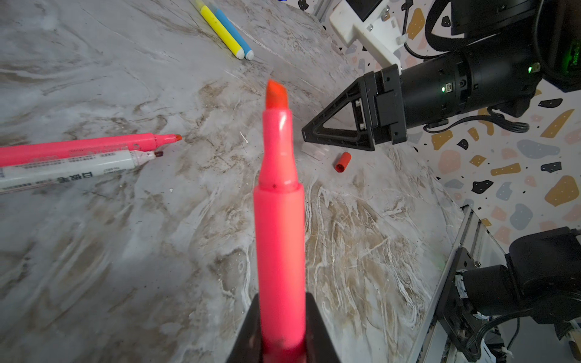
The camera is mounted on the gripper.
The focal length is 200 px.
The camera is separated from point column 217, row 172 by 22.0 centimeters.
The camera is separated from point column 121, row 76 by 21.5 centimeters.
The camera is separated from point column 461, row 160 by 54.9 centimeters.
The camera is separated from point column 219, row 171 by 22.2 centimeters.
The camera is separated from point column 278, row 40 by 44.0 centimeters.
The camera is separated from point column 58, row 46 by 19.7 centimeters.
